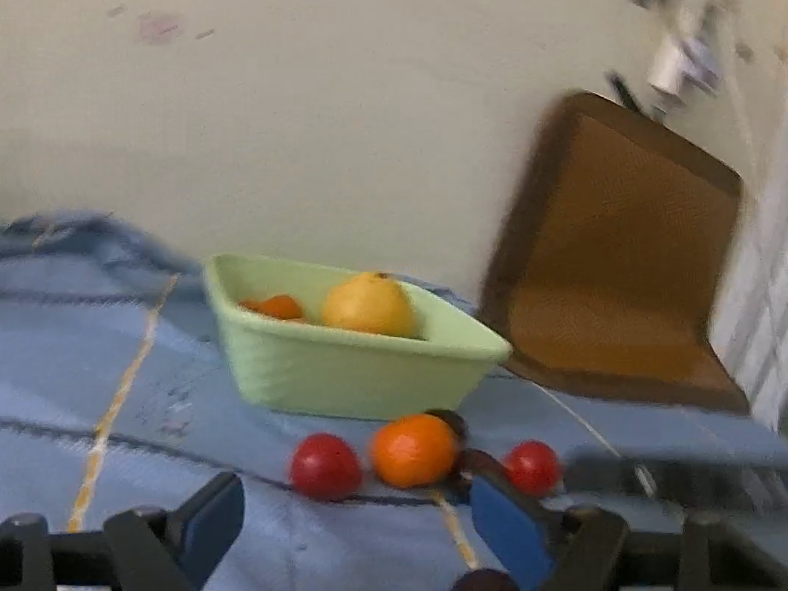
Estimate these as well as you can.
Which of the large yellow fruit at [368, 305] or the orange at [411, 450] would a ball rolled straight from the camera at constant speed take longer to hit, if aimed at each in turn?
The large yellow fruit.
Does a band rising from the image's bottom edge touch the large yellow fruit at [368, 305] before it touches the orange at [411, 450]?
No.
